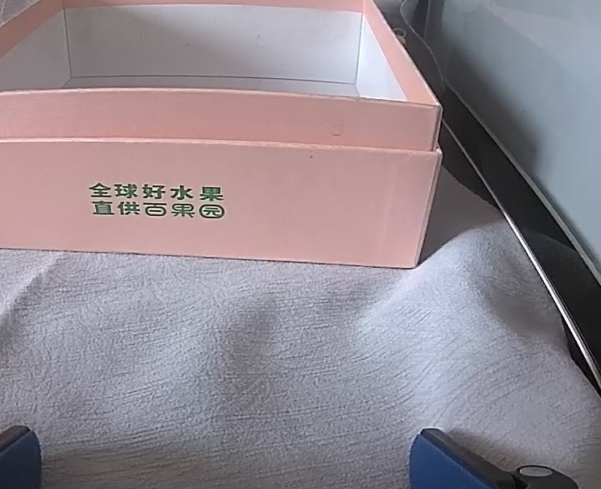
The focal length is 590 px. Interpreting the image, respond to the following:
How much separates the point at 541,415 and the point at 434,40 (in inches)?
10.79

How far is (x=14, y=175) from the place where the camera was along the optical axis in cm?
20.4

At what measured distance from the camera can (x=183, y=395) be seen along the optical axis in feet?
0.553

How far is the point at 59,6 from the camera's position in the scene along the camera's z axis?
1.102ft

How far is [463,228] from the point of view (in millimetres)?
243

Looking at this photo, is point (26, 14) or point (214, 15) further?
point (214, 15)

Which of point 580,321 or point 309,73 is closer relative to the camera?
point 580,321

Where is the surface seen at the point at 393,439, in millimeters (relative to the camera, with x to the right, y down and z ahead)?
(27, 53, 161)

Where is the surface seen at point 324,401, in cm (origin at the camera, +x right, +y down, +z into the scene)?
(0.8, 4.5, 17.1)

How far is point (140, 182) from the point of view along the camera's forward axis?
20.8cm

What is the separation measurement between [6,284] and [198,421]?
0.097 metres

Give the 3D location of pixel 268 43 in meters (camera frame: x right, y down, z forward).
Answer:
(-0.018, -0.127, 0.367)

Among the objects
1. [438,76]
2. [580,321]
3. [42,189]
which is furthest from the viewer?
[438,76]

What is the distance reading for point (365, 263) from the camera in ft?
0.748

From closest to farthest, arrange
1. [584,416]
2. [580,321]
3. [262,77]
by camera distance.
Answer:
1. [584,416]
2. [580,321]
3. [262,77]

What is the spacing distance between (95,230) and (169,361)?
2.66 inches

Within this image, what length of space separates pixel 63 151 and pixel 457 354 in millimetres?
148

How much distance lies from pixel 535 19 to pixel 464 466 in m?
0.200

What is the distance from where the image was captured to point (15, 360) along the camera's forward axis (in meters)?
0.173

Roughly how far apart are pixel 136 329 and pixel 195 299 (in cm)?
2.5

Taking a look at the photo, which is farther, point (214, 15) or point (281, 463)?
point (214, 15)

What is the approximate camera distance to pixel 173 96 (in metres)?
0.193

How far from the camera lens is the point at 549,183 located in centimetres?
22.8
